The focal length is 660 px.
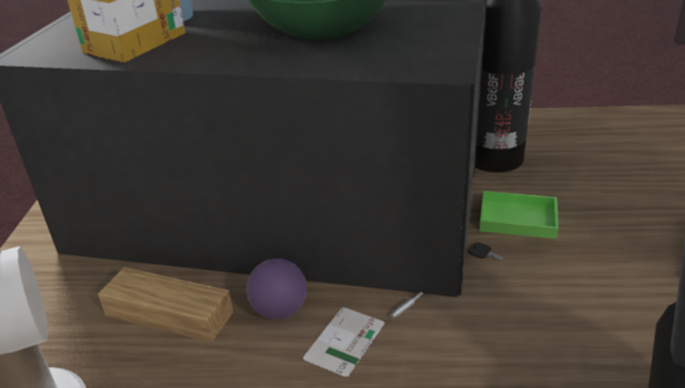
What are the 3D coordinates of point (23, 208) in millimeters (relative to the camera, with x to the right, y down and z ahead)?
(-1199, 56, 2470)

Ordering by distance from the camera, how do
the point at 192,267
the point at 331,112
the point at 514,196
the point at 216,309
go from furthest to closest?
the point at 514,196 → the point at 192,267 → the point at 216,309 → the point at 331,112

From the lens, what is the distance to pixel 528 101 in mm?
920

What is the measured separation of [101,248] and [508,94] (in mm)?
574

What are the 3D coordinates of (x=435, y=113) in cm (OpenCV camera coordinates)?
(8.9, -7.7, 62.9)

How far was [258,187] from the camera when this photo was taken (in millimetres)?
726

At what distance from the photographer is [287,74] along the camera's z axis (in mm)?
648

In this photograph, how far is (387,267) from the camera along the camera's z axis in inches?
29.55

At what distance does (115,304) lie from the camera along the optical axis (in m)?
0.738

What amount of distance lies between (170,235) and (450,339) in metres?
0.354

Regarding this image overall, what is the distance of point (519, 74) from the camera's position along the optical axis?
88.2cm

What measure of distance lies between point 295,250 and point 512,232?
0.284m

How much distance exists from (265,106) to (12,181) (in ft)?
7.668

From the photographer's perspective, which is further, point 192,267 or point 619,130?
point 619,130

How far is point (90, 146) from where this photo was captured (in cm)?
74.5

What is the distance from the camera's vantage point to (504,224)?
0.838m

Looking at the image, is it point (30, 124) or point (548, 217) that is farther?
point (548, 217)
